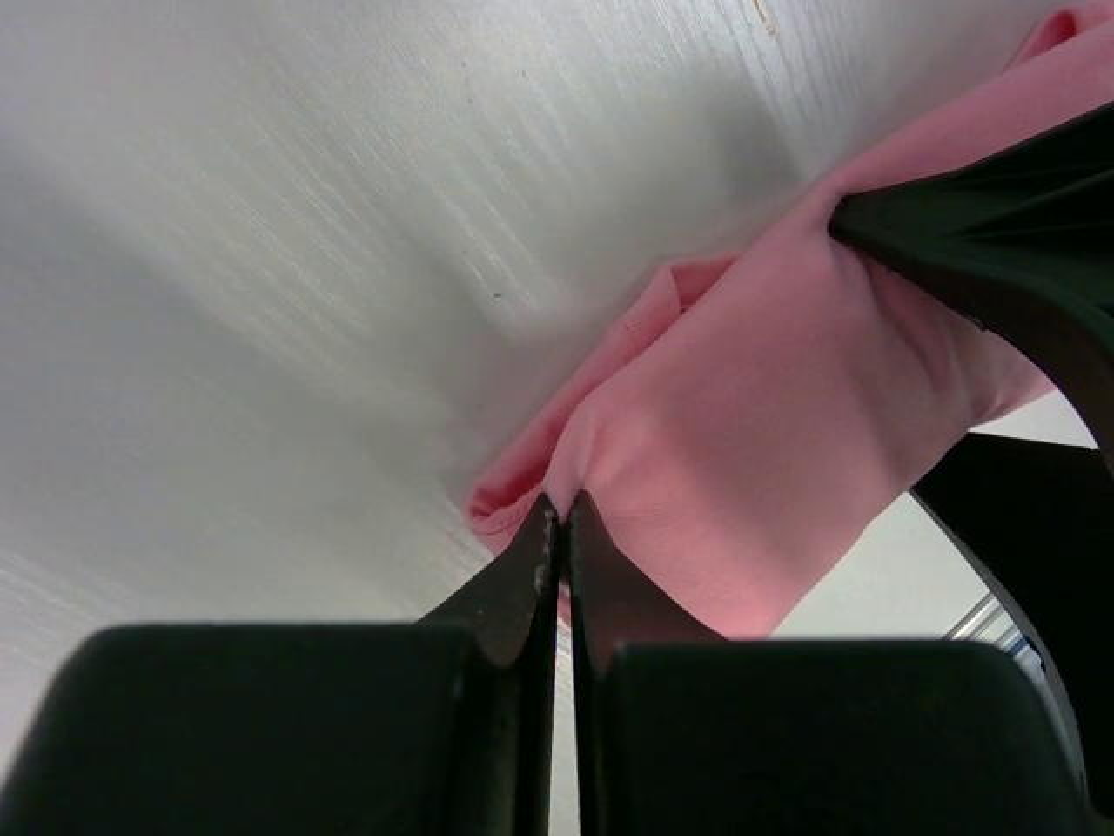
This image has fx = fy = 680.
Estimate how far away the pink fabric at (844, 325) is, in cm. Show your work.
Real size ≈ 7.2 cm
Edge pixels: (765, 233), (949, 446)
Apparent size = sqrt((949 - 765)^2 + (446 - 233)^2) = 281 px
Depth = focal length * real size / apparent size = 680 * 7.2 / 281 = 17.4 cm
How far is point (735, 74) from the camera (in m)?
0.154
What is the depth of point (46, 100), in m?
0.103
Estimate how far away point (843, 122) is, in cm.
17.3
